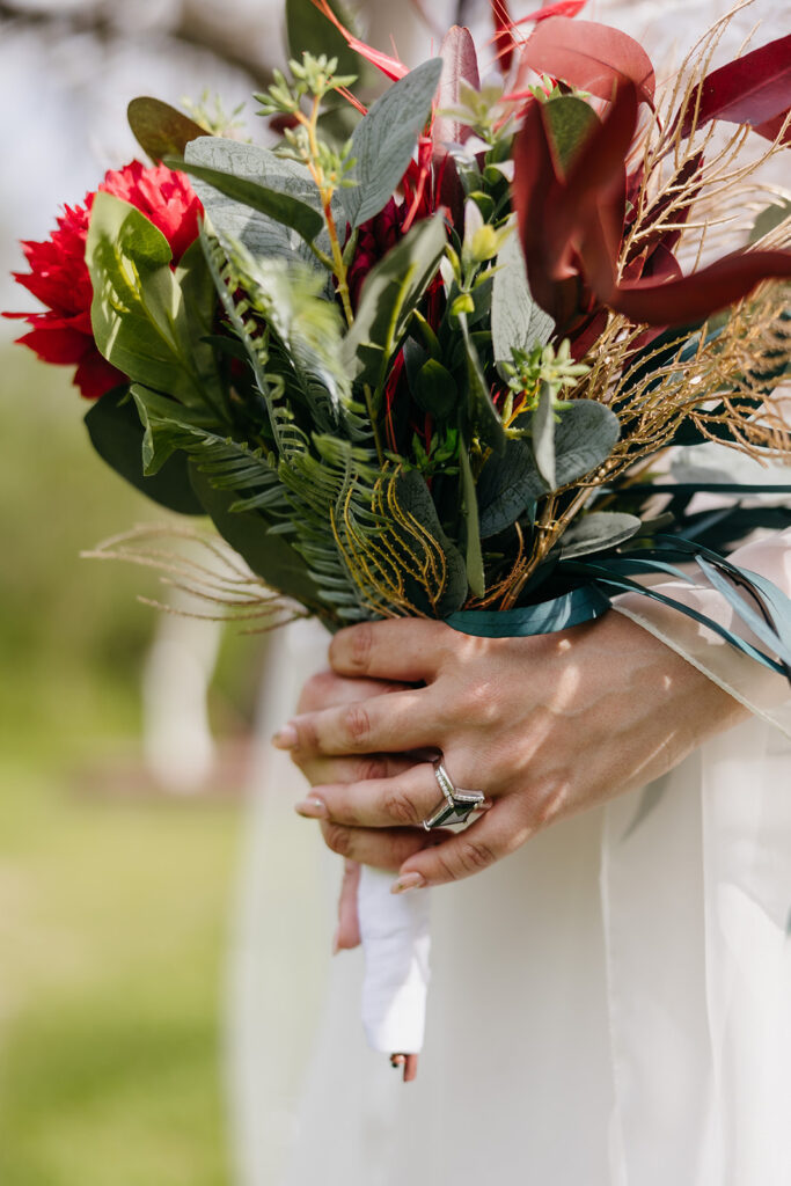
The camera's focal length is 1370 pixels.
### narrower than 3cm, the green leaf seen at (147, 305)? Answer in JSON.
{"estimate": false}

### What's the camera's distance to the green leaf seen at (147, 305) (cm)? Answer in JSON.
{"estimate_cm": 43.2}

